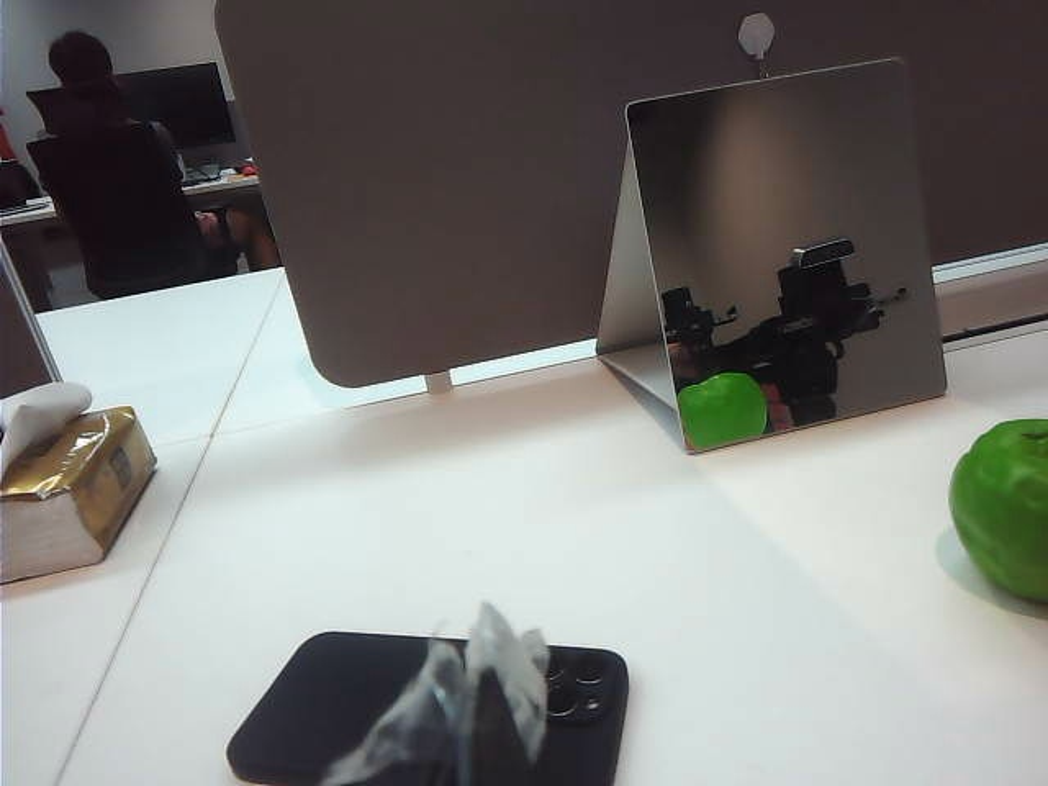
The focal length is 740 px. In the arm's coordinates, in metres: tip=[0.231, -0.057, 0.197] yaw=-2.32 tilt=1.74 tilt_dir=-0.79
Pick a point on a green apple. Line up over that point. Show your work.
Green apple: pixel (1002, 506)
Where the gripper would land: below the picture
Gap right in the picture ≈ 0.188 m
Gap up in the picture ≈ 0.206 m
Picture right, in the arm's axes = (cos(yaw), sin(yaw)) = (cos(-2.32), sin(-2.32)) = (-0.681, -0.732)
Picture up, in the arm's axes = (-sin(yaw), cos(yaw)) = (0.732, -0.681)
Move = gap right × picture right + gap up × picture up = 0.188 × (-0.681, -0.732) + 0.206 × (0.732, -0.681) = (0.023, -0.278) m
Goal = tip + move = (0.231, -0.057) + (0.023, -0.278) = (0.254, -0.335) m
Length of the move = √(0.023² + (-0.278)²) = 0.279 m
Already lined up (within 0.02 m)? 0.279 ≥ 0.02, so no
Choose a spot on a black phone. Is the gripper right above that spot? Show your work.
Black phone: pixel (334, 696)
Where the gripper would land: below the picture
Gap right in the picture ≈ -0.109 m
Gap up in the picture ≈ 0.192 m
Picture right, in the arm's axes = (cos(yaw), sin(yaw)) = (cos(-2.32), sin(-2.32)) = (-0.681, -0.732)
Picture up, in the arm's axes = (-sin(yaw), cos(yaw)) = (0.732, -0.681)
Move = gap right × picture right + gap up × picture up = -0.109 × (-0.681, -0.732) + 0.192 × (0.732, -0.681) = (0.215, -0.051) m
Goal = tip + move = (0.231, -0.057) + (0.215, -0.051) = (0.446, -0.108) m
Length of the move = √(0.215² + (-0.051)²) = 0.221 m
Lined up (within 0.02 m)? 0.221 ≥ 0.02, so no
